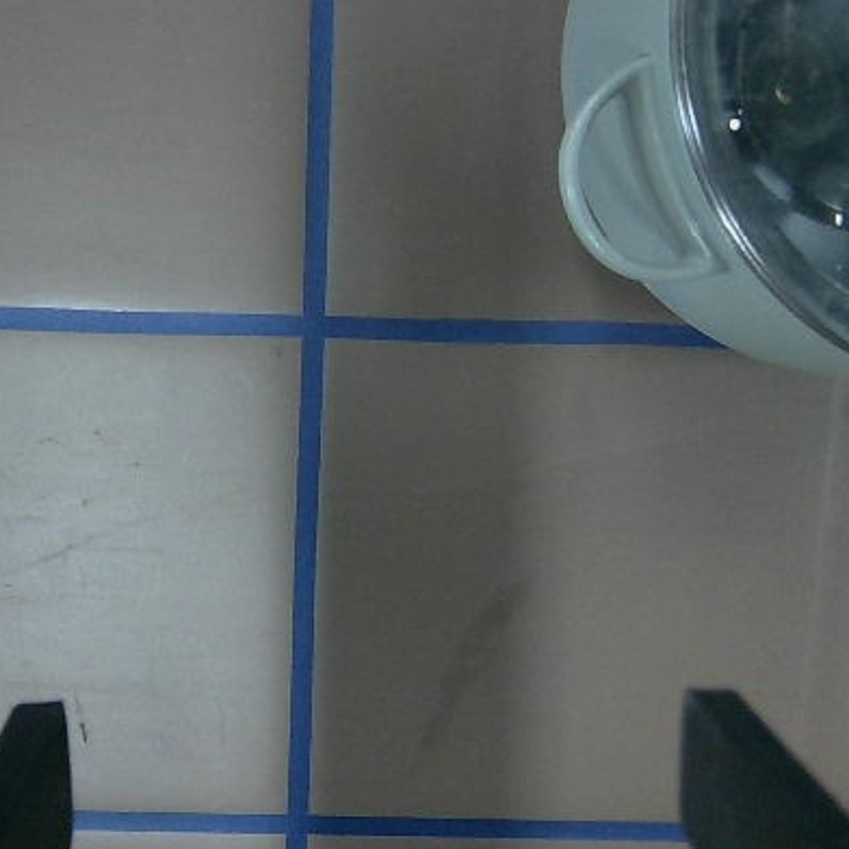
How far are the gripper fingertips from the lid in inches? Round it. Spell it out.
Thirteen inches
